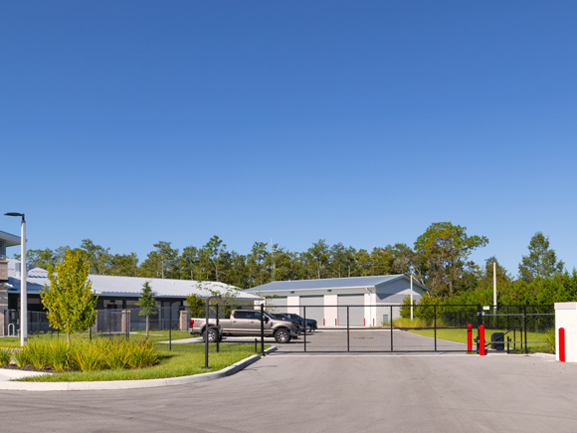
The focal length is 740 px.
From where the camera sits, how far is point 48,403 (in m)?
13.8

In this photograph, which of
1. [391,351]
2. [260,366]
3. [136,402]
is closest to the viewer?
[136,402]

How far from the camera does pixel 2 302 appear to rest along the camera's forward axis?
4278cm

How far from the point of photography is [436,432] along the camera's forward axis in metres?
11.0

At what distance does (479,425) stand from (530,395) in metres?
4.59

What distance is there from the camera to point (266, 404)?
14.0 meters

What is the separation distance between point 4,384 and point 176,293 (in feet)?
146

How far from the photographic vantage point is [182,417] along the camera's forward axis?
12.1 m

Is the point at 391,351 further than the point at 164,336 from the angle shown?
No

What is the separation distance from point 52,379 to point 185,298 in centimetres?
4353

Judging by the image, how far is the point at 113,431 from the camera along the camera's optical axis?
10651mm

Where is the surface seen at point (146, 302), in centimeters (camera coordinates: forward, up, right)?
(4891, -568, -949)

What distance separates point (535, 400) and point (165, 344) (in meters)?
20.2

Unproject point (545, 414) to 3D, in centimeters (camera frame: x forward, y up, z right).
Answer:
(1304, -329, 425)

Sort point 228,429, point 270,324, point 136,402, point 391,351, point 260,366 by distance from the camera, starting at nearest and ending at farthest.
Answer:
point 228,429, point 136,402, point 260,366, point 391,351, point 270,324

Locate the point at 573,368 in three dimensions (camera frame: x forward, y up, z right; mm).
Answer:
(22666, -4387, 8195)

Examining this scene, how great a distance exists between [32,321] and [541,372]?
2963cm

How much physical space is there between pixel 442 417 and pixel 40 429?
6.35m

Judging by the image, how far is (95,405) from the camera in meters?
13.6

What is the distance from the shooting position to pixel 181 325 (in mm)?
51589

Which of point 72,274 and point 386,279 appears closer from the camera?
point 72,274

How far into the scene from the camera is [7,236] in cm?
4303

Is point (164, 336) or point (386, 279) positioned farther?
point (386, 279)
